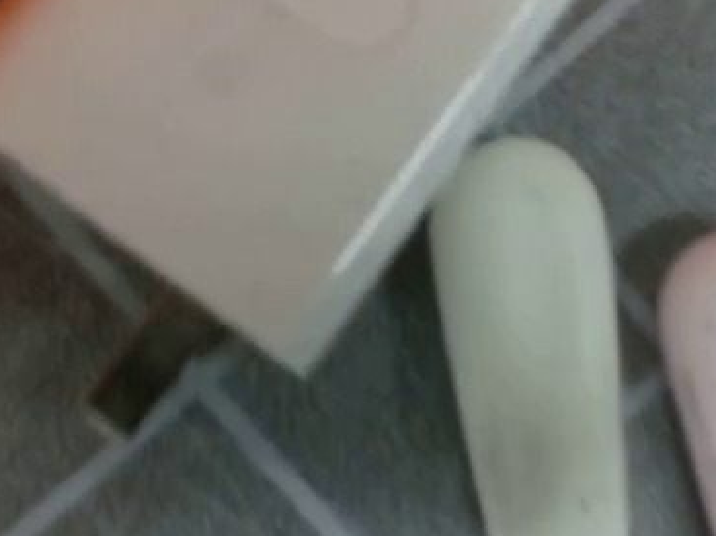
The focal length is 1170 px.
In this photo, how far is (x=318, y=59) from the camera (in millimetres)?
120

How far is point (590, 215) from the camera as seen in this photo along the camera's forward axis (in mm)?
151

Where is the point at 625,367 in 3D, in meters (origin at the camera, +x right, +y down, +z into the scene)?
(0.038, 0.014, 0.165)

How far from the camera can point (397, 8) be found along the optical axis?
0.400 ft

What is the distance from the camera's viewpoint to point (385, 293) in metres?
0.156

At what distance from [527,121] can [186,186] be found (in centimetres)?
6.3

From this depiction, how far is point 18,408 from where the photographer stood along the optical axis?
0.484 ft

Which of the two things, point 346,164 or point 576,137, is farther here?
point 576,137

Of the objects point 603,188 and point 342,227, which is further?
point 603,188

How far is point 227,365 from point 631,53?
0.071 m

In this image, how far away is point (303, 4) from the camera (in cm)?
12.1

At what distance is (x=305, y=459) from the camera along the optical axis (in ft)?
0.505

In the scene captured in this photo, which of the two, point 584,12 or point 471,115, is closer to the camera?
point 471,115

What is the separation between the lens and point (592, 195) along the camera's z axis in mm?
152

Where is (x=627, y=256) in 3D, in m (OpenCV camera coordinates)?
(0.038, -0.002, 0.166)

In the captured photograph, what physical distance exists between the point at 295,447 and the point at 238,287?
0.043 meters

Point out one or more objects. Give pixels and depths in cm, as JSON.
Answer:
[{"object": "white knife", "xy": [533, 443], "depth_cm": 14.7}]

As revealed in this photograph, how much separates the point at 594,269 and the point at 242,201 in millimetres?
52
